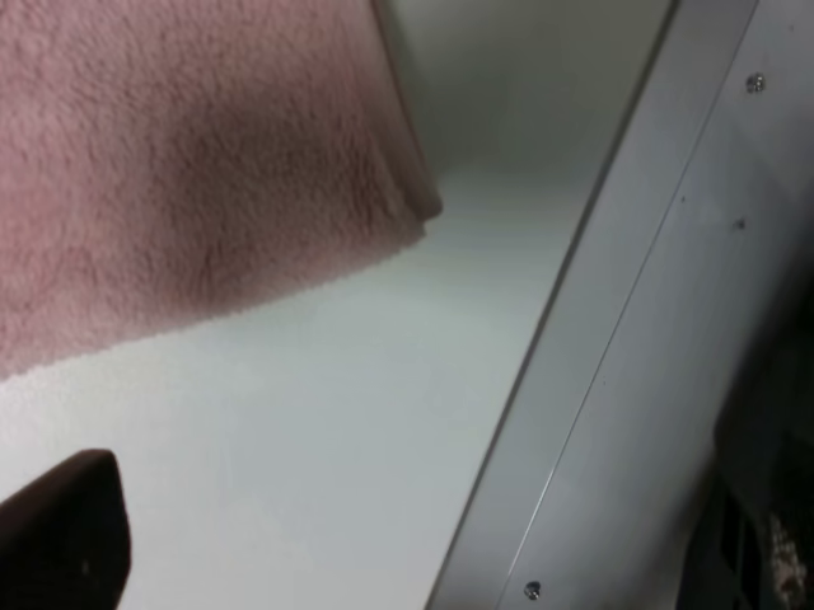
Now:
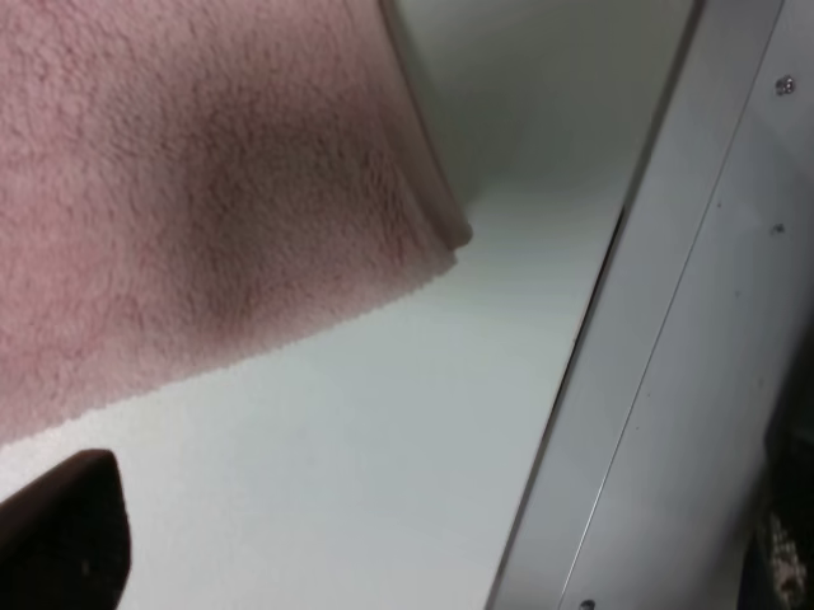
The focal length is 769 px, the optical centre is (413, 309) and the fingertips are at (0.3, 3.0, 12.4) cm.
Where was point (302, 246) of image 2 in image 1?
[268, 207]
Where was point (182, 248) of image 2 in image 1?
[141, 202]
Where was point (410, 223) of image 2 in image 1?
[380, 190]
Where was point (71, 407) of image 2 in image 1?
[18, 362]
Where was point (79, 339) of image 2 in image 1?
[28, 292]
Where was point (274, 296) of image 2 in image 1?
[236, 258]
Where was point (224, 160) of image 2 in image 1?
[189, 113]
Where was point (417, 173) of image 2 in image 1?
[391, 140]
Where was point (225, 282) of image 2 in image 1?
[186, 241]
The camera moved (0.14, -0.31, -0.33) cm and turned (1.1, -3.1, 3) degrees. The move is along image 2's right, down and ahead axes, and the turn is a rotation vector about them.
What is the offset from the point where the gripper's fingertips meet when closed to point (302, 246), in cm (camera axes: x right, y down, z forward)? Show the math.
Same point in image 1: (268, 207)
Lens distortion: small, but there's too little parallax to triangulate reliably
Estimated depth ≈ 17.7 cm
Right of the camera = (x − centre x) × depth ÷ focal length = (302 − 413) × 17.7 ÷ 769 = -2.6 cm
Down from the camera = (y − centre y) × depth ÷ focal length = (246 − 309) × 17.7 ÷ 769 = -1.5 cm
Offset = (right, down, depth) − fingertips = (-2.6, -1.5, 17.7) − (0.3, 3.0, 12.4) = (-2.9, -4.5, 5.3) cm
If I closed now, would that point be between the fingertips? no
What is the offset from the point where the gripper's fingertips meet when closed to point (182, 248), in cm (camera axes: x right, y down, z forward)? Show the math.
Same point in image 1: (141, 202)
Lens distortion: small
Corrected for the turn = (141, 202) rotated by (-1.1, 3.1, -3) degrees = (183, 232)
Shift in y = 232 − 248 = -16 px
Pixels from centre = 232 − 309 = -77 px
Depth = (focal length × move down − pixels from centre × move ahead) ÷ shift = (769 × (-0.31) − (-77) × (-0.33)) ÷ (-16) = (-238.39 − 25.41) ÷ (-16) = -263.8 ÷ (-16) = 16.5 cm
Right of the camera = (x − centre x) × depth ÷ focal length = (182 − 413) × 16.5 ÷ 769 = -5.0 cm
Down from the camera = (y − centre y) × depth ÷ focal length = (248 − 309) × 16.5 ÷ 769 = -1.3 cm
Offset = (right, down, depth) − fingertips = (-5.0, -1.3, 16.5) − (0.3, 3.0, 12.4) = (-5.3, -4.3, 4.1) cm
If I closed now, would that point be between the fingertips? no
